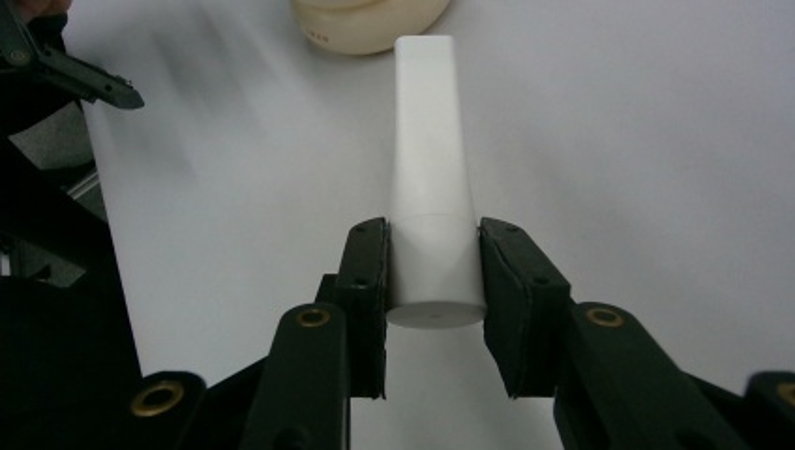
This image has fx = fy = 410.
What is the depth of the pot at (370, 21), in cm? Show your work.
True size ≈ 7.1 cm
Edge pixels: (300, 28), (428, 28)
Apparent size = 428 - 300 = 128 px
Depth = focal length × true size / apparent size = 410 × 7.1 / 128 = 22.7 cm
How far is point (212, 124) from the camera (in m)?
0.26
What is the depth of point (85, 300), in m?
0.33
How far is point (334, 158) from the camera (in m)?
0.22
